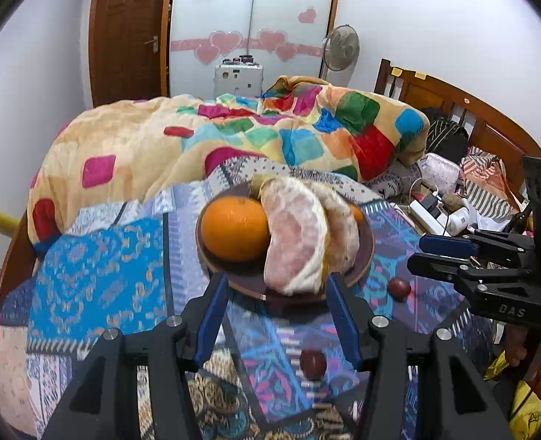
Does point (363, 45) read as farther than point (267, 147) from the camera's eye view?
Yes

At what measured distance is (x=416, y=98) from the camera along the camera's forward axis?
1.086 metres

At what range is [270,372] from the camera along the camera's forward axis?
0.472ft

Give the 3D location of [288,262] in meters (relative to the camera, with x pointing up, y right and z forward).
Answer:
(-0.031, 0.013, 0.165)

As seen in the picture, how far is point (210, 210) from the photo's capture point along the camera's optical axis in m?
0.196

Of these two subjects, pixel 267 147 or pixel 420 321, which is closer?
pixel 420 321

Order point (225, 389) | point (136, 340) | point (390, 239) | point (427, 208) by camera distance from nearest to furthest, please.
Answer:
point (136, 340) < point (225, 389) < point (390, 239) < point (427, 208)

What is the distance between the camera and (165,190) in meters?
0.395

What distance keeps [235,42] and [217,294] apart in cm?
208.5

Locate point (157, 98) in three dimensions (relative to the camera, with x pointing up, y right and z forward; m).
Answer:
(0.506, -0.475, 0.763)

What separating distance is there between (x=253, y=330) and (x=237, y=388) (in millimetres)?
53

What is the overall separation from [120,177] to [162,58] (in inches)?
63.71

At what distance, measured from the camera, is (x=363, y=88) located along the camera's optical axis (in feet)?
5.004

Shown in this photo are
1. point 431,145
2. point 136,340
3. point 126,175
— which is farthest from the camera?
point 431,145

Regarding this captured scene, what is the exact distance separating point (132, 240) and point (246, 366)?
0.630 ft

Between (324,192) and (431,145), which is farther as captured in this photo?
(431,145)

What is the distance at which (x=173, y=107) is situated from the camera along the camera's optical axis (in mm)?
722

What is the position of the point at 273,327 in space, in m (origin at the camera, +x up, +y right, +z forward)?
(-0.089, 0.002, 0.174)

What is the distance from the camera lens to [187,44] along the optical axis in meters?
1.355

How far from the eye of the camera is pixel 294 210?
188 millimetres

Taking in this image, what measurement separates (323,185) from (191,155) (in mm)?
307

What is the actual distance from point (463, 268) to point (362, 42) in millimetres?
2044

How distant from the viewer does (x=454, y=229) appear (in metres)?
0.548
